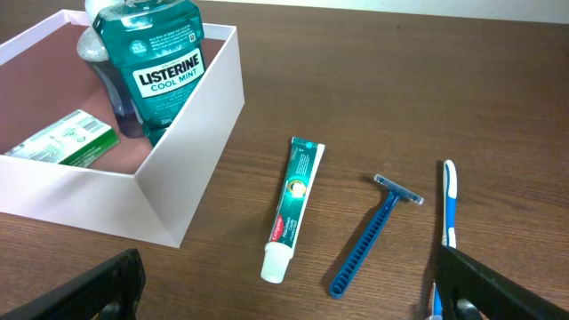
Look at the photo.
In this image, the depth of the surface at (356, 234) is roughly 23.7 centimeters.
From the camera's viewpoint, the closer of the surface at (524, 119) and the surface at (520, 23) is the surface at (524, 119).
Seen from the camera, the surface at (507, 136) lies at a depth of 31.7 centimeters.
Comparing the surface at (185, 236) and the surface at (278, 108), the smaller distance from the camera belongs to the surface at (185, 236).
The surface at (100, 251) lies at roughly 22.5 centimeters from the camera.
A string stretched from the surface at (100, 251) to the surface at (520, 23) would measure 71.7 centimeters.
